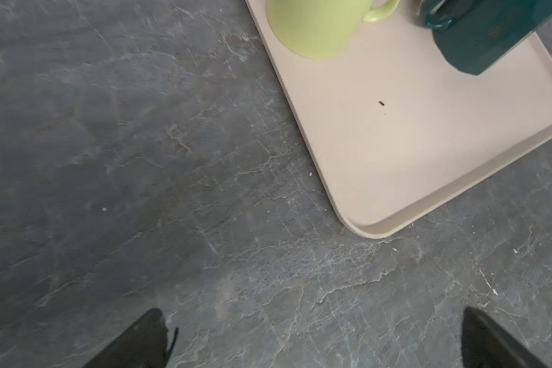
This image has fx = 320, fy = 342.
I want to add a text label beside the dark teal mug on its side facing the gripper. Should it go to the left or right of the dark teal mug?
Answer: left
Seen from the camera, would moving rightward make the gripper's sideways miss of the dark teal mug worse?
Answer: no
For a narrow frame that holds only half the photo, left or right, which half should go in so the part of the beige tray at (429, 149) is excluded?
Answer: left
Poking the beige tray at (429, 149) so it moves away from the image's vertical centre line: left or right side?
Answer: left
